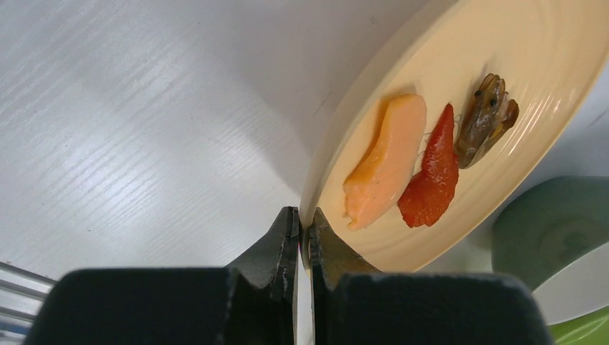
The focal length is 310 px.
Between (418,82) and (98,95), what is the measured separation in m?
0.151

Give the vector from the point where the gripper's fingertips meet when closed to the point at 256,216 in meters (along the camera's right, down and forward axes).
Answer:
(-0.035, 0.011, 0.072)

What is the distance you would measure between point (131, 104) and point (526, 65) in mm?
210

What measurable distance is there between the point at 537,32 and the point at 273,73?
5.32 inches

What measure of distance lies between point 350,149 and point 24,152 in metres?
0.165

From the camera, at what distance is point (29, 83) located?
0.139m

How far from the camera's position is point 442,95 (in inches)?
6.10

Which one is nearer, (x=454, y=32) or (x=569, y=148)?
(x=454, y=32)

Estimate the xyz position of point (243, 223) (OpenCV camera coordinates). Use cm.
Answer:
(-4.6, 3.4, 22.2)

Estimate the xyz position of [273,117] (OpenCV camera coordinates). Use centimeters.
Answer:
(-2.0, -3.3, 17.7)

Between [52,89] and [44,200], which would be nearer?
[52,89]

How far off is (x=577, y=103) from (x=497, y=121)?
58 millimetres

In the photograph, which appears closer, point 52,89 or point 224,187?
point 52,89

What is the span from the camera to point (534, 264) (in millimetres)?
233

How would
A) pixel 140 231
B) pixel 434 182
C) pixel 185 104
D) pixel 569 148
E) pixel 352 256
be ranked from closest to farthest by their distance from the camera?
1. pixel 352 256
2. pixel 185 104
3. pixel 434 182
4. pixel 140 231
5. pixel 569 148

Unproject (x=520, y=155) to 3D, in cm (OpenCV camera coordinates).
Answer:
(14.4, -1.4, 21.0)

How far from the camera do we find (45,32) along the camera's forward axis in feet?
0.424

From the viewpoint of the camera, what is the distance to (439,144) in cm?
17.3

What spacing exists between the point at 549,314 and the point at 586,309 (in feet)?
0.115

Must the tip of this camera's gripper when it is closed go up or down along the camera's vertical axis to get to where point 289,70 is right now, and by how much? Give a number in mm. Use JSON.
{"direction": "up", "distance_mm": 73}

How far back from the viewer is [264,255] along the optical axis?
8.5 cm

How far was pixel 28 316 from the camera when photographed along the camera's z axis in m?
0.230

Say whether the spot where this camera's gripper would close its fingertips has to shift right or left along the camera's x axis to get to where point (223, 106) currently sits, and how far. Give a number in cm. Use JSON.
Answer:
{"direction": "left", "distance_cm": 4.4}

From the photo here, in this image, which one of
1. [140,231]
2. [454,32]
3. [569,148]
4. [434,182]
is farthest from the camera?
[569,148]

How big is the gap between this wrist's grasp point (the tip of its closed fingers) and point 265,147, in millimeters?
58

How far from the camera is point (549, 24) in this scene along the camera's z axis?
154 mm

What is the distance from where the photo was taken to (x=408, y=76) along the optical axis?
0.441ft
